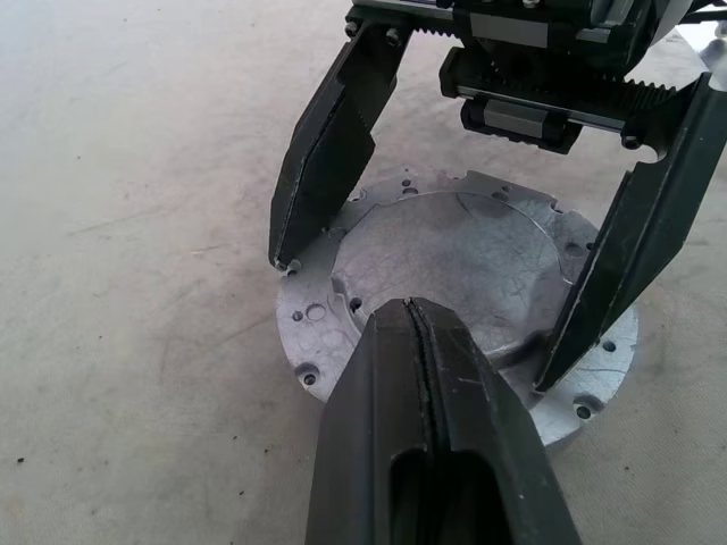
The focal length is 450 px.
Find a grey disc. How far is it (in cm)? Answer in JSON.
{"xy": [481, 244], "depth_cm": 12.5}
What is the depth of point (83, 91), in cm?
24.9
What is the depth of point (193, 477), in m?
0.114
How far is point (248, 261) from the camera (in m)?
0.162
